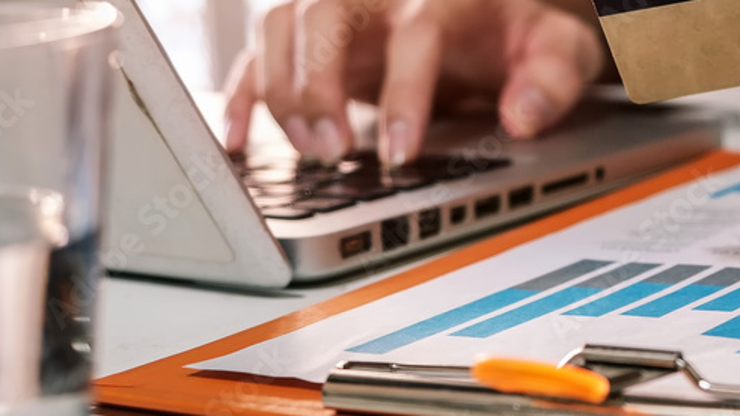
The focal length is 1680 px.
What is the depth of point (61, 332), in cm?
28.9
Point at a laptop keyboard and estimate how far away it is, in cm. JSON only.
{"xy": [350, 180], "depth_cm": 52.5}
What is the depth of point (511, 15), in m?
0.667
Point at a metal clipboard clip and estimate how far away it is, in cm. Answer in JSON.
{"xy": [618, 404], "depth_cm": 32.2}
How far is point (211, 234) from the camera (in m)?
0.441
